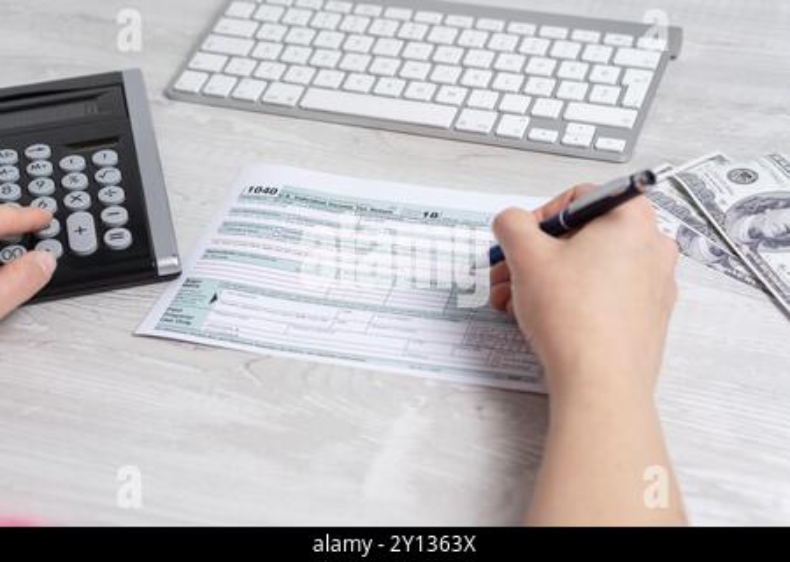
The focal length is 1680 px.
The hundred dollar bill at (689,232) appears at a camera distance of 91 cm.
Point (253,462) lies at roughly 80 cm from the camera.
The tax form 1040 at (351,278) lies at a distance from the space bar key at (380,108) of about 15 cm.
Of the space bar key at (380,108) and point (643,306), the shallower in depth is point (643,306).
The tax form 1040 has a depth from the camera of 89 cm.
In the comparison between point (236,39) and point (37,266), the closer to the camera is point (37,266).
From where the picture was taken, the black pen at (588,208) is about 82 cm away.
